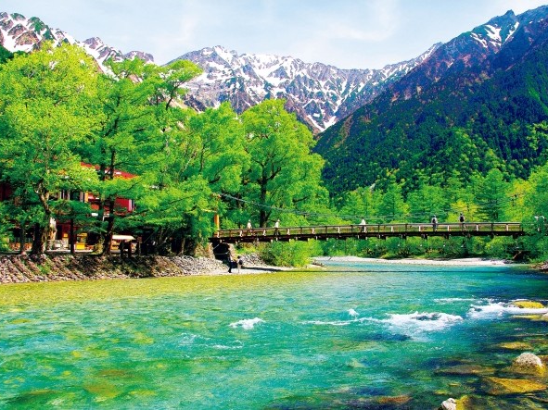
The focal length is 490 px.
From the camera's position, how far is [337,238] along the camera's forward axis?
4323 cm

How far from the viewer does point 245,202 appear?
45674 mm

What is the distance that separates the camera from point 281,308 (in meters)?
17.4

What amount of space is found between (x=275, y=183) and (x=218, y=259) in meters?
8.64

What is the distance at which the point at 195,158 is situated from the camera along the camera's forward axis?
129ft

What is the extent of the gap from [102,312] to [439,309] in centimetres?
1119

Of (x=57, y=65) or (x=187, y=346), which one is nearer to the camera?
(x=187, y=346)

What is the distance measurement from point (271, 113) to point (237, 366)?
39292mm

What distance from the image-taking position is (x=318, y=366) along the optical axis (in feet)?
29.9

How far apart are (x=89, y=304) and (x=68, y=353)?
7.93m

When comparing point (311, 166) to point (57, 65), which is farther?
point (311, 166)

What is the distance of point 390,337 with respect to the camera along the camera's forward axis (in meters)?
11.9

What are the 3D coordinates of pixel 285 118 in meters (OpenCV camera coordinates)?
(1.06, -8.30, 46.86)

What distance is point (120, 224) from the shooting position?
33.2m

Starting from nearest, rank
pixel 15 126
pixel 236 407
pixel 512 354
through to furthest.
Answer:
1. pixel 236 407
2. pixel 512 354
3. pixel 15 126

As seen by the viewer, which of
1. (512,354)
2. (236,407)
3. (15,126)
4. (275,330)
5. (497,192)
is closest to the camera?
(236,407)

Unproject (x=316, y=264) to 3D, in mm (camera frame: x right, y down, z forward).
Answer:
(4890, 6798, 56366)

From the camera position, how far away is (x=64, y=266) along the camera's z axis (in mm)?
28934

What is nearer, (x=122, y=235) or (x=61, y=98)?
(x=61, y=98)

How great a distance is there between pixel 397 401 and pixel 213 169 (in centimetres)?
3309

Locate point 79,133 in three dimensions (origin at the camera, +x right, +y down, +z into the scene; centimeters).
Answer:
(-1092, -401, 2780)

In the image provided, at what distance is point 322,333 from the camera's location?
40.9ft

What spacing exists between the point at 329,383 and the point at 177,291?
16121 mm
